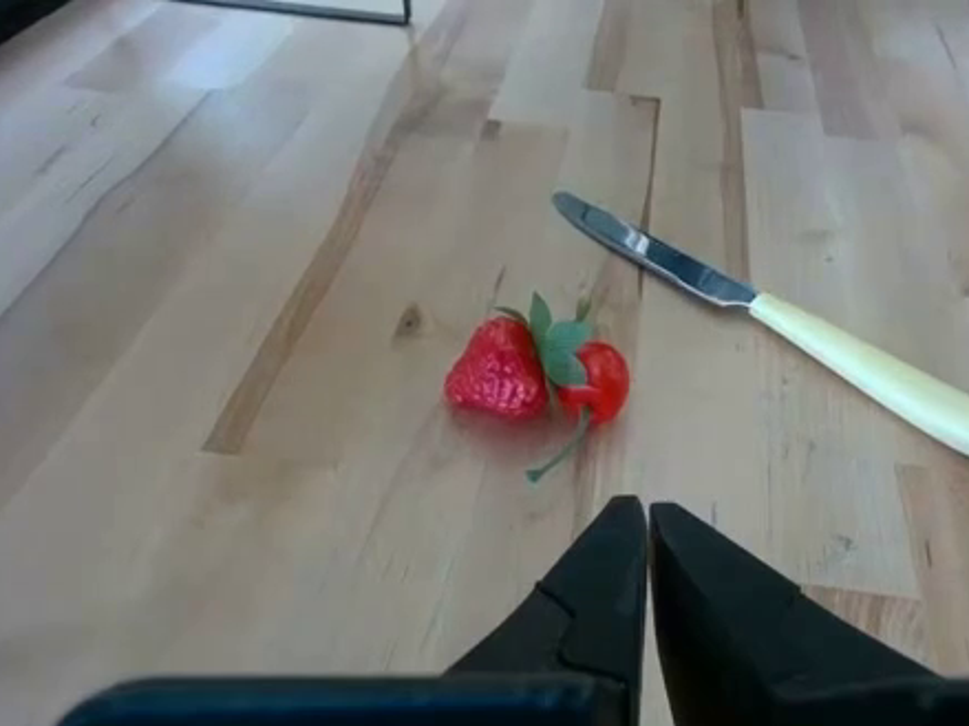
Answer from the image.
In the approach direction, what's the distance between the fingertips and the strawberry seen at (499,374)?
0.114 meters.
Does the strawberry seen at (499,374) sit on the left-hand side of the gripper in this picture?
Yes.
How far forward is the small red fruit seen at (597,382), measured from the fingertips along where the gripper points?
0.117 meters.
